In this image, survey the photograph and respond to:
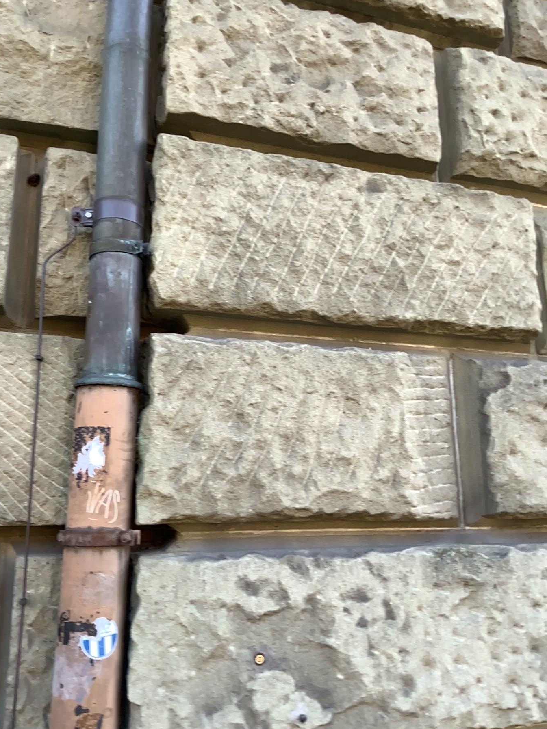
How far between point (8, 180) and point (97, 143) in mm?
240

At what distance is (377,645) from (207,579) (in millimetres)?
445

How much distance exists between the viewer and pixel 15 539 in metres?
1.49

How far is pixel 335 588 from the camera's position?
1.53 meters

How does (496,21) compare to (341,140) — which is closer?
(341,140)

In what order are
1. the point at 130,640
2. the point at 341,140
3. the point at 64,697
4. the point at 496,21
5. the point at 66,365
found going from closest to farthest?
1. the point at 64,697
2. the point at 130,640
3. the point at 66,365
4. the point at 341,140
5. the point at 496,21

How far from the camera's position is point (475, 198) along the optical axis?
6.34 feet

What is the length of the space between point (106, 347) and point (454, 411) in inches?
38.8

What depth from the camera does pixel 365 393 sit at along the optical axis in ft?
5.42

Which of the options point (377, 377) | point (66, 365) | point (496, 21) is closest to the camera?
point (66, 365)

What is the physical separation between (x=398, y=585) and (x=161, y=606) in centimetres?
58

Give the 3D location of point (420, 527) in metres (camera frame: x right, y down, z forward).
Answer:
(0.39, 0.43, 1.72)

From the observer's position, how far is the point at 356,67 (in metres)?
1.87

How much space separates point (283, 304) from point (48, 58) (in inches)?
35.9

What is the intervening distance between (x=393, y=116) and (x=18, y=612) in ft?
5.35

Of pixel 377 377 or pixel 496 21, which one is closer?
pixel 377 377

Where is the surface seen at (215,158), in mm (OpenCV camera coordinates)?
(-145, -523, 1625)

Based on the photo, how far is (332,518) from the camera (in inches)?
64.1

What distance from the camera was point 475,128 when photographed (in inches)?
78.2

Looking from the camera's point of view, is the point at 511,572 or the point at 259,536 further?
the point at 511,572

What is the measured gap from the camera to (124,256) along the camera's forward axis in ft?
5.12

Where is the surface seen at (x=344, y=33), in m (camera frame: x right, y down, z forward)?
(0.21, -0.97, 1.87)

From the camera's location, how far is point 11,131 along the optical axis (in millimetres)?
1675
